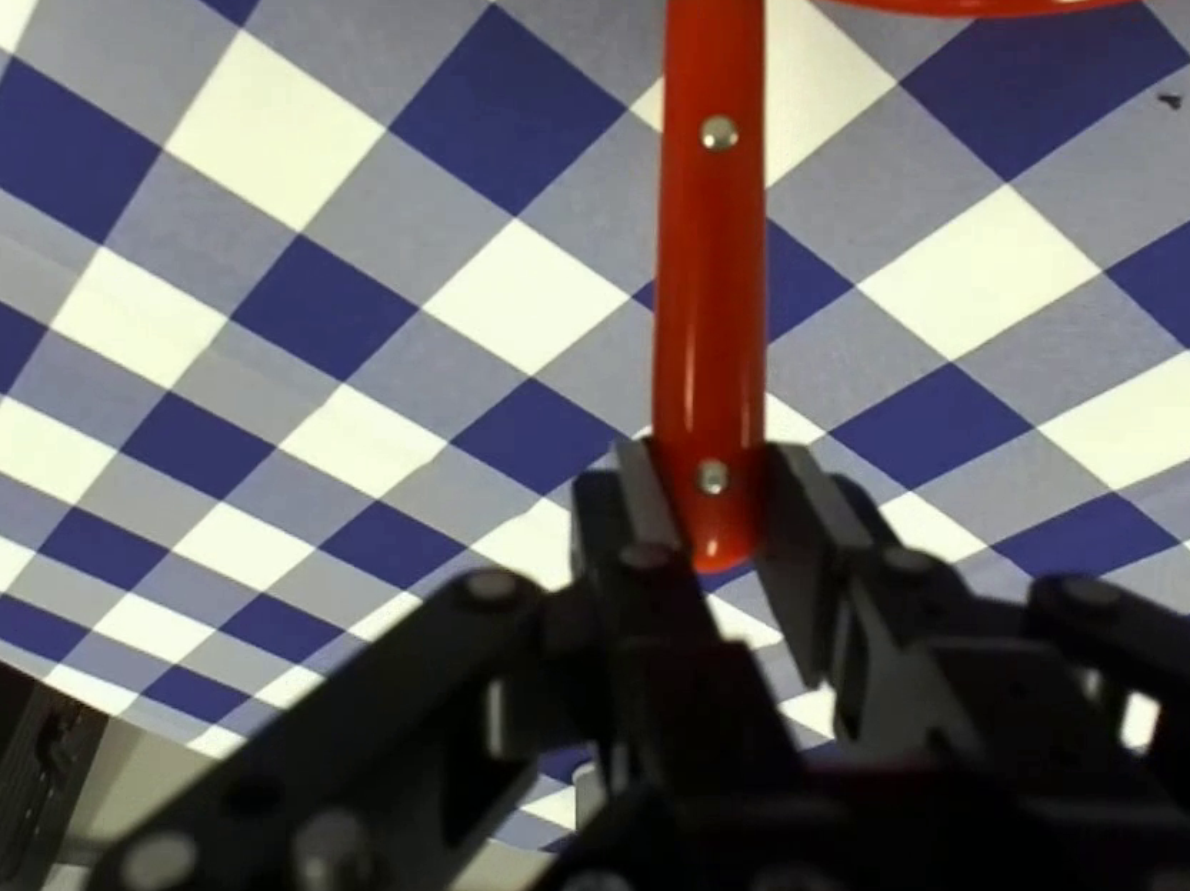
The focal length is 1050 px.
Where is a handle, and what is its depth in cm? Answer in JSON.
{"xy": [715, 212], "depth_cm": 15.5}
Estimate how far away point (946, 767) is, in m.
0.096
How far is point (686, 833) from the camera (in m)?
0.082
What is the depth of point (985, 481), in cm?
32.9
